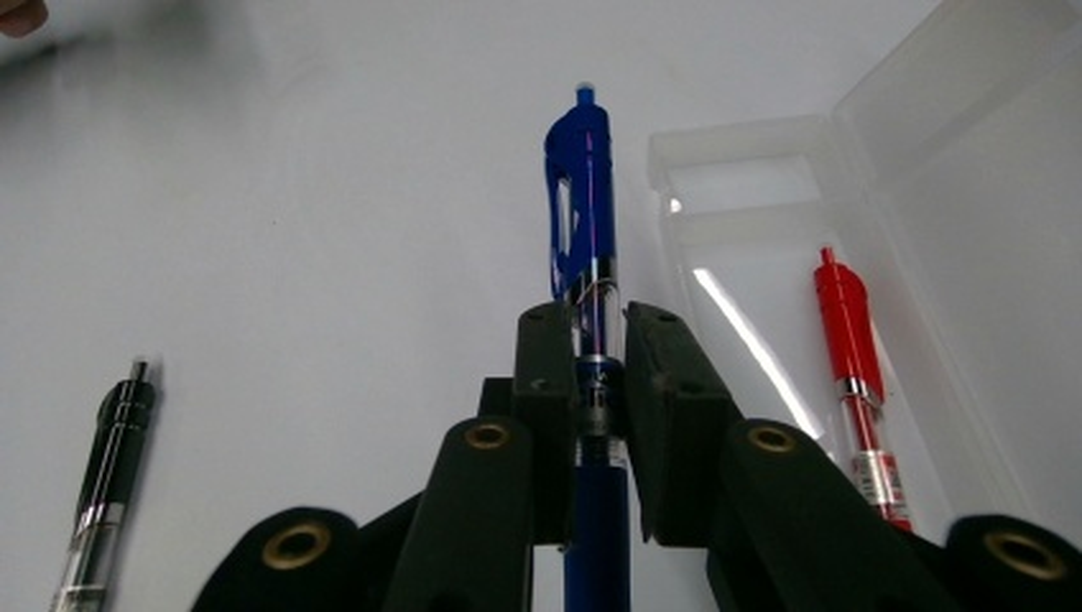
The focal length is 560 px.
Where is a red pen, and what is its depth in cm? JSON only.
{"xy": [840, 286], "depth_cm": 19.2}
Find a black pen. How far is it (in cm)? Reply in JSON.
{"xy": [128, 401], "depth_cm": 19.4}
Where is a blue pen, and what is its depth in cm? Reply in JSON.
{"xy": [575, 141], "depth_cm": 11.4}
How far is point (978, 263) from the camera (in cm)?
17.6
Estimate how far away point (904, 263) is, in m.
0.194
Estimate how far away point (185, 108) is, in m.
0.282
